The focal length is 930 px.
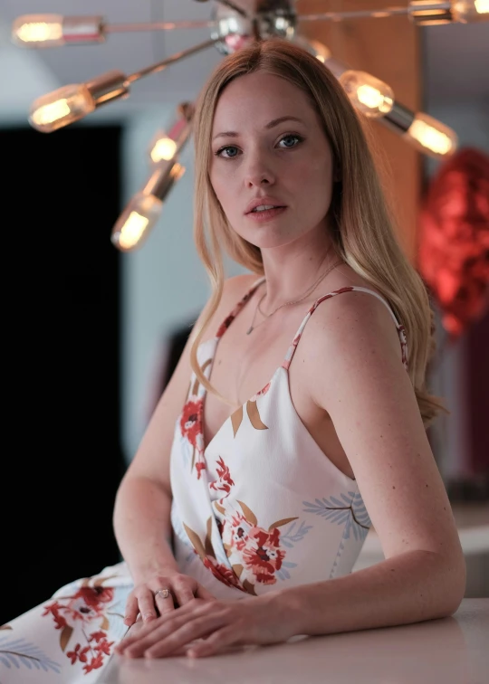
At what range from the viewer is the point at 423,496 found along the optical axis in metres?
1.15

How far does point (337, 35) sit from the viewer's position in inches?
111

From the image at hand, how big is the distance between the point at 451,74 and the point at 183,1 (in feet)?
4.09

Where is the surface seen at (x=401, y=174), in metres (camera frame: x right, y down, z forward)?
(0.48, -0.52, 2.84)

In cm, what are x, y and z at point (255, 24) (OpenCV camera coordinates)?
(2, -55, 160)

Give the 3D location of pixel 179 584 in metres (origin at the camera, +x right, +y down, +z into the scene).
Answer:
(-0.09, 0.32, 1.22)

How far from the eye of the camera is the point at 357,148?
4.75ft

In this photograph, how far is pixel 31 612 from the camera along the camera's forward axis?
153 cm

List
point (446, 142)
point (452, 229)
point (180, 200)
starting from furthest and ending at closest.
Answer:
point (180, 200), point (452, 229), point (446, 142)

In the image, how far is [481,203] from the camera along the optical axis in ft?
10.1

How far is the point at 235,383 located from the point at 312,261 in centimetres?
24

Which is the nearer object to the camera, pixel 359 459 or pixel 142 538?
pixel 359 459

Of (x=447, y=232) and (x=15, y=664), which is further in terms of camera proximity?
(x=447, y=232)

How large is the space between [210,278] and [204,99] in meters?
0.31

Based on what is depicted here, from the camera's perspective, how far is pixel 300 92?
4.64 ft

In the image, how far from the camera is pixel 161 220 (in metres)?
4.61

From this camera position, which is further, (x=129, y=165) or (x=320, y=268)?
(x=129, y=165)

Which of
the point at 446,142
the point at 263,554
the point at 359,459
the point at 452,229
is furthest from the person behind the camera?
the point at 452,229

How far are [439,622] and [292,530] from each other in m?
0.32

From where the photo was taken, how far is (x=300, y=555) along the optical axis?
4.62 ft

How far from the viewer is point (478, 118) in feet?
14.6

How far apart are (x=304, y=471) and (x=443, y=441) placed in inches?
73.2

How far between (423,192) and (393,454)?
189 cm
